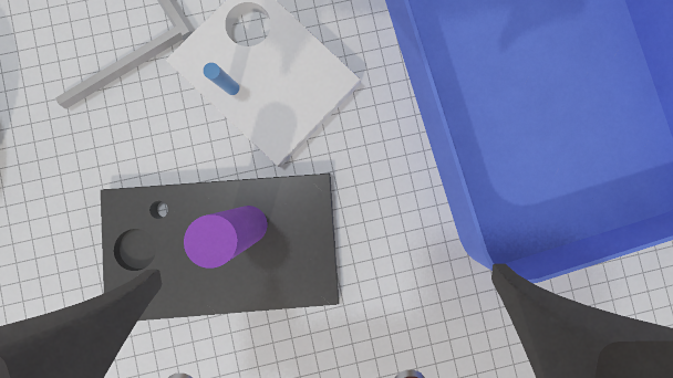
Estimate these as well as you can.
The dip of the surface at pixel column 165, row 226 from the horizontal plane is 0 degrees.
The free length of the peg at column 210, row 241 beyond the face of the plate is 5.5 centimetres.
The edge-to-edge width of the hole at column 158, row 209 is 0.9 centimetres.
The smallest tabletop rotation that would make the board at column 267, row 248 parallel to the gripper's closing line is 3 degrees.
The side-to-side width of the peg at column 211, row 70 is 0.7 centimetres.
